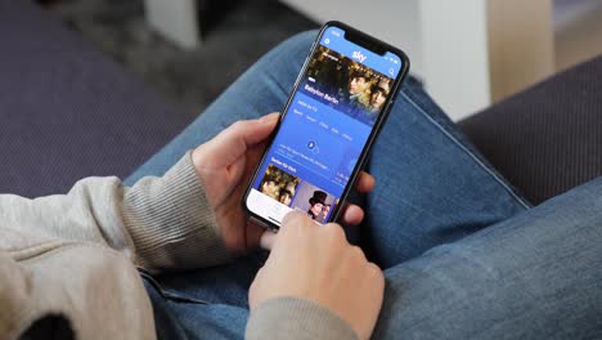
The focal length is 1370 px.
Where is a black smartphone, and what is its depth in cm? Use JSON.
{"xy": [326, 128], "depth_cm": 92.6}
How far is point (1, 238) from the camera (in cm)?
80.0
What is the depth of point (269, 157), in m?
0.932
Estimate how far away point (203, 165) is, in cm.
90.7
